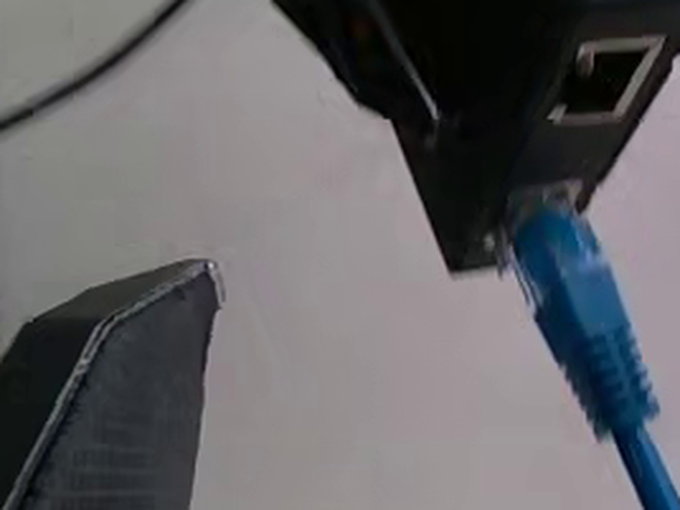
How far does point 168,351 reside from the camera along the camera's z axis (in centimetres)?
9.1

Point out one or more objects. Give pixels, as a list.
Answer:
- blue Ethernet cable [658,496]

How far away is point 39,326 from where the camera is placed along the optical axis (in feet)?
0.282

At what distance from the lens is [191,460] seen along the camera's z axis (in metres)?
0.094

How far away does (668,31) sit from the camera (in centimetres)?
12.2

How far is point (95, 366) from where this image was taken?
76 mm

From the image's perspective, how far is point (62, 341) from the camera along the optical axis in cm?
8.0

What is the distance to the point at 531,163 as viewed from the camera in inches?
5.28

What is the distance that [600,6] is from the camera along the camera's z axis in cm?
11.5

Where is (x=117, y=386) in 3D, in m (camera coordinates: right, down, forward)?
(-0.016, 0.010, 0.078)
